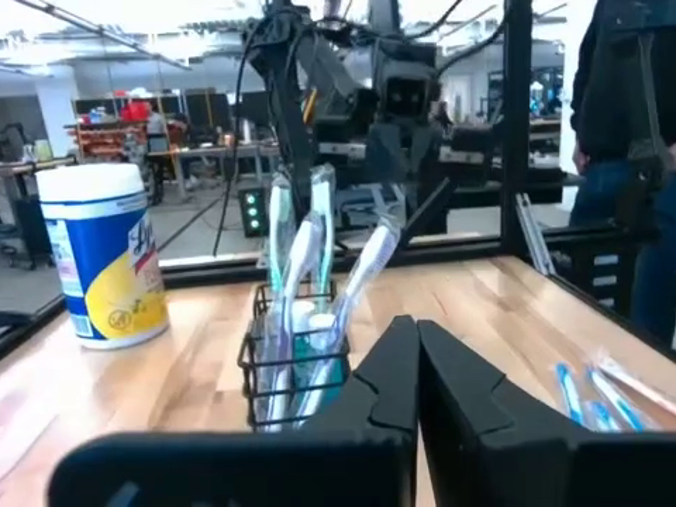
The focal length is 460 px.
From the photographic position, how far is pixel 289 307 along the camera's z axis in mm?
347

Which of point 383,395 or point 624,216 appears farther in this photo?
point 624,216

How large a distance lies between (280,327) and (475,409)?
11.71 inches

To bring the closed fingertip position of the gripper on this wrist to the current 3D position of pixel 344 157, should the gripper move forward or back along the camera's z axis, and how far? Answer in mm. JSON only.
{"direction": "forward", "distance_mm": 383}

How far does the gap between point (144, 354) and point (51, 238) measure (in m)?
0.179

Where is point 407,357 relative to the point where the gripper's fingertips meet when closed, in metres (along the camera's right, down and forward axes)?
(-0.006, -0.001, -0.026)

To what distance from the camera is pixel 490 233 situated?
0.944 metres

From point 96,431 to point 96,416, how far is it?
26 mm

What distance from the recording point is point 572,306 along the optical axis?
64.9cm

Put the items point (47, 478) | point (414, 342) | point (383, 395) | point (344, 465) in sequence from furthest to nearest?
point (47, 478)
point (414, 342)
point (383, 395)
point (344, 465)

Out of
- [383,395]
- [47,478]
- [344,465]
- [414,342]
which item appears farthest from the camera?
[47,478]

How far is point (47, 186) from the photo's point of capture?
55.2cm

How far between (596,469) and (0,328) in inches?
32.05

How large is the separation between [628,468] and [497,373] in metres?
0.041

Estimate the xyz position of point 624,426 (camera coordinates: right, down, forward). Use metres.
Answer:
(0.259, 0.156, 0.388)

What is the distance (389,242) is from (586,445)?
314 mm

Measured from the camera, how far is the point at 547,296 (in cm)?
69.0

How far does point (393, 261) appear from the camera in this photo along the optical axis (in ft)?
2.869

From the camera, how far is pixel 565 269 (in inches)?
35.73

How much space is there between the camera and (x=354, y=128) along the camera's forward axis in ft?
1.608

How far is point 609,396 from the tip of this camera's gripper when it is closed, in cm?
42.7

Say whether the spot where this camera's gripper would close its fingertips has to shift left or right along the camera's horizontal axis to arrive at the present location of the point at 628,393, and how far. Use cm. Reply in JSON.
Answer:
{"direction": "right", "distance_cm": 27.6}

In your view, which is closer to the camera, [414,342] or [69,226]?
[414,342]

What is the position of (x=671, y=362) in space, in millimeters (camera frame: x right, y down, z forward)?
(378, 124, 483)

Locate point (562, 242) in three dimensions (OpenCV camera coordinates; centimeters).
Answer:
(45.7, -2.1, 89.2)

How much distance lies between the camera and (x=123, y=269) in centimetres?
58.9

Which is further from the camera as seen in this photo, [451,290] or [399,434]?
[451,290]
